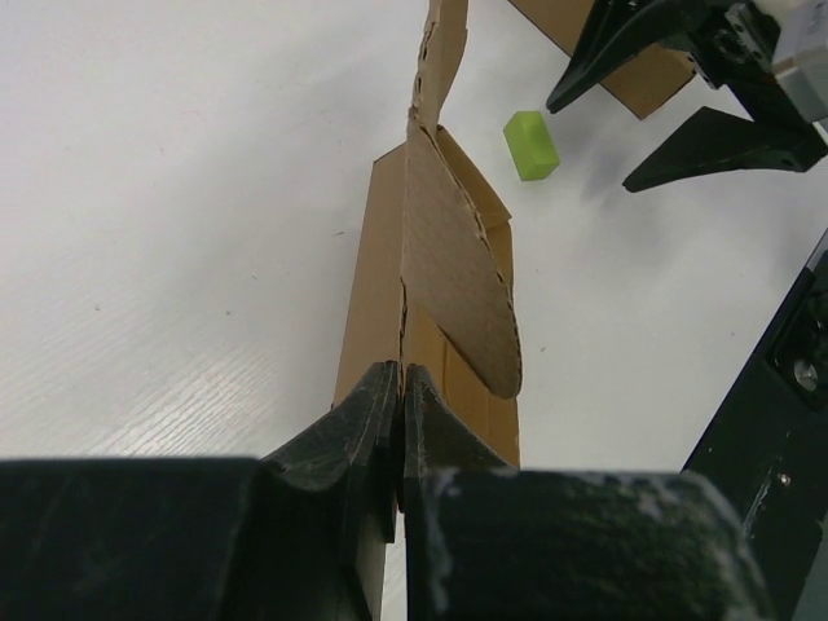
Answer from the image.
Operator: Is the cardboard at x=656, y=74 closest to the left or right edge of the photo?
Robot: right
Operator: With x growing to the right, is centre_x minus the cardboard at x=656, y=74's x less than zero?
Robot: yes
